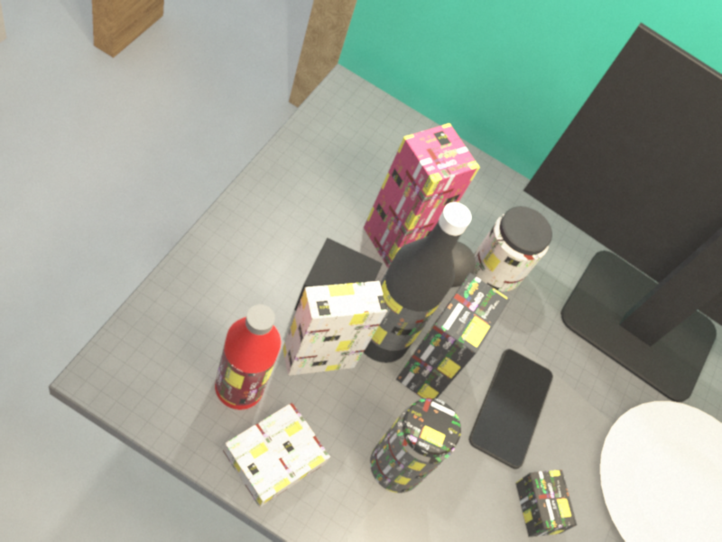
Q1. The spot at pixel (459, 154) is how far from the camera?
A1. 103.1 cm

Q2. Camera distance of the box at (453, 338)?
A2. 94.8 cm

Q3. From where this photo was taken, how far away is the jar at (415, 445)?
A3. 88.6 cm

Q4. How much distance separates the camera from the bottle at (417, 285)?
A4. 93.3 cm

